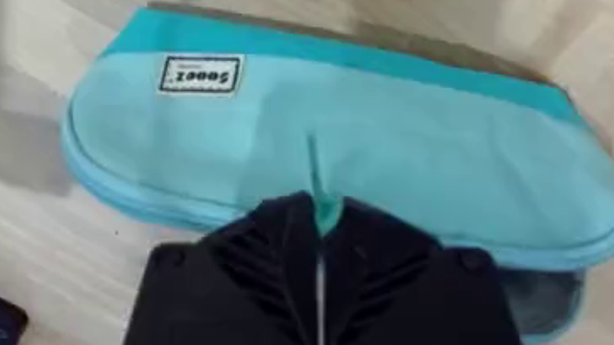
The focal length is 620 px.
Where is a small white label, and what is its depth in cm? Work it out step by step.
Position in the image: (198, 75)
Edges: (161, 74), (237, 74)
Apparent span = 237 - 161 = 76 px
Actual span ≈ 3.2 cm
Distance from the camera = focal length * actual span / apparent span = 620 * 3.2 / 76 = 26.1 cm
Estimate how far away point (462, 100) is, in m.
0.242
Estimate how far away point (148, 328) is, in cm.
14.5
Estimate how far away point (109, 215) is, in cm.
34.7
